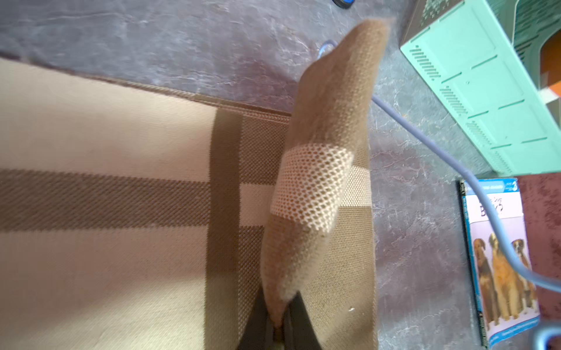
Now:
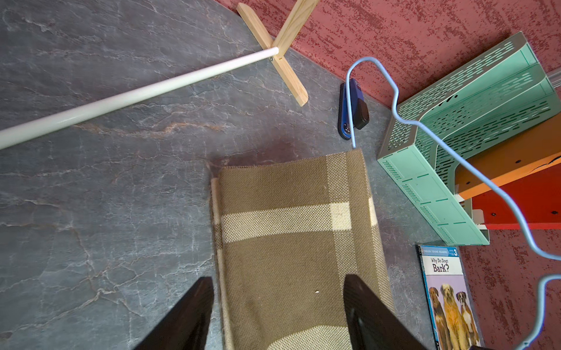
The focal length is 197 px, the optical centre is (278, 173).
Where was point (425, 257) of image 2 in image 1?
[470, 198]
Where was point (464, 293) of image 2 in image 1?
[521, 241]
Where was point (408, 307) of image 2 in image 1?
[441, 273]
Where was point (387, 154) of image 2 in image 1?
[420, 31]
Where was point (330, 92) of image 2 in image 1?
out of view
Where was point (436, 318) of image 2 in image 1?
[480, 279]
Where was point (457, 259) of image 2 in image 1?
[516, 195]
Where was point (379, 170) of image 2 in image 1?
[403, 66]
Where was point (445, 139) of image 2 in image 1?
[521, 2]
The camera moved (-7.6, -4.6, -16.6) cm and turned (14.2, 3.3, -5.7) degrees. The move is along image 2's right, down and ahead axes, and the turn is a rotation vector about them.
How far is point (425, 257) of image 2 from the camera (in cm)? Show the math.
Same point in image 1: (470, 198)
Lens distortion: small
With the camera's turn undone = (470, 198) rotated by (-14.2, -3.3, 5.7) degrees = (456, 267)
Disparity in x = 456 − 425 = 31 px
Pixels from centre = 456 − 278 = 178 px
Depth = (focal length × move right − pixels from centre × move ahead) ÷ disparity = (197 × (-7.6) − 178 × (-16.6)) ÷ 31 = (-1497.2 − (-2954.8)) ÷ 31 = 1457.6 ÷ 31 = 47.0 cm
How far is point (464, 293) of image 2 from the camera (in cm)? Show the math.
Same point in image 1: (521, 241)
Lens distortion: small, but non-square pixels can throw off triangulation
Depth ≈ 48.7 cm
